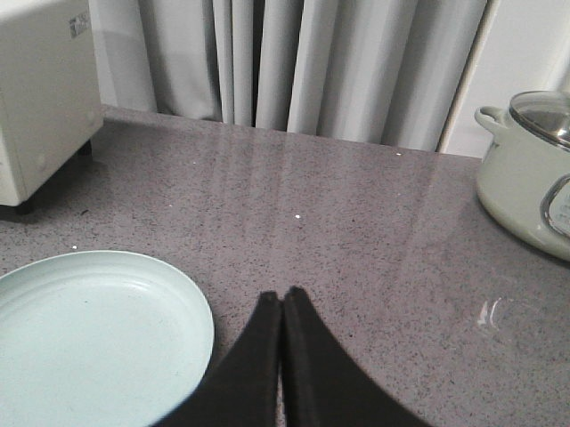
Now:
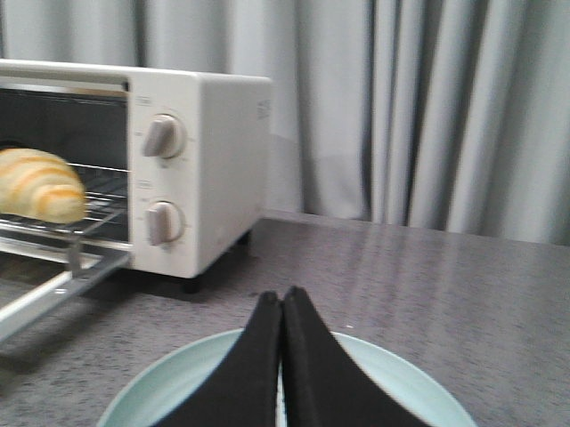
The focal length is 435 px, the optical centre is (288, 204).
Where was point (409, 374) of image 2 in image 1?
[186, 282]
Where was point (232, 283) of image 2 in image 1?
[65, 200]
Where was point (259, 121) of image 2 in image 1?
[76, 39]
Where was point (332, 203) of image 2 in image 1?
[185, 101]
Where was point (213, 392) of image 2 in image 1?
on the gripper
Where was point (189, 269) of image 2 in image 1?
[12, 198]
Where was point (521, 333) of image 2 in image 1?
[299, 232]
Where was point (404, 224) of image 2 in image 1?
[253, 125]
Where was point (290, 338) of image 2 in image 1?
on the gripper
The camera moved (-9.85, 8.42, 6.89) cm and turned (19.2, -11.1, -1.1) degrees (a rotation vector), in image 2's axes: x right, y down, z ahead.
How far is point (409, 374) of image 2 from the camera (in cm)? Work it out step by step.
In image 1: (186, 282)
Lens distortion: small
With the camera's turn undone = (186, 282) rotated by (-19.2, 11.1, 1.1) degrees = (263, 443)
Shift in x = 263 - 409 = -146 px
Pixels from centre = 263 - 288 = -25 px
Depth = (focal length * move right - pixels from centre * move ahead) / shift = (435 * (-9.85) - (-25) * 6.89) / (-146) = (-4284.75 - (-172.25)) / (-146) = -4112.5 / (-146) = 28.2 cm
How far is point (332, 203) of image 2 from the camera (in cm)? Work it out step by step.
In image 1: (185, 101)
Lens distortion: small
With the camera's turn undone = (185, 101) rotated by (-19.2, 11.1, 1.1) degrees = (274, 249)
Shift in x = 274 - 332 = -58 px
Pixels from centre = 274 - 288 = -14 px
Depth = (focal length * move right - pixels from centre * move ahead) / shift = (435 * (-9.85) - (-14) * 6.89) / (-58) = (-4284.75 - (-96.46)) / (-58) = -4188.29 / (-58) = 72.2 cm
